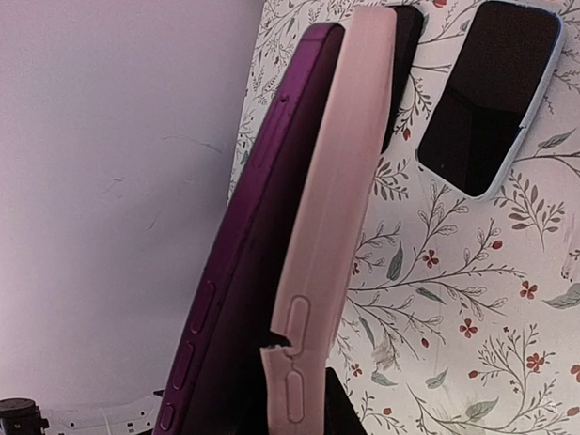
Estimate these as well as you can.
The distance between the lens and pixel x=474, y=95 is 7.5 inches.
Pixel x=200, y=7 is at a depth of 20.4 inches.
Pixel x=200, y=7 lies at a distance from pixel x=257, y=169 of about 24.7 inches.
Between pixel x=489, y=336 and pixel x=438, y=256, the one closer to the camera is pixel x=489, y=336.
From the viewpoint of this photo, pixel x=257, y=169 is 2.6 inches away.
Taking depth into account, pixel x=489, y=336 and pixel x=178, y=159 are 22.4 inches apart.
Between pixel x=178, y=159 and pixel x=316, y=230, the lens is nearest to pixel x=316, y=230.
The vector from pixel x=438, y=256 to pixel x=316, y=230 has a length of 7.9 inches.
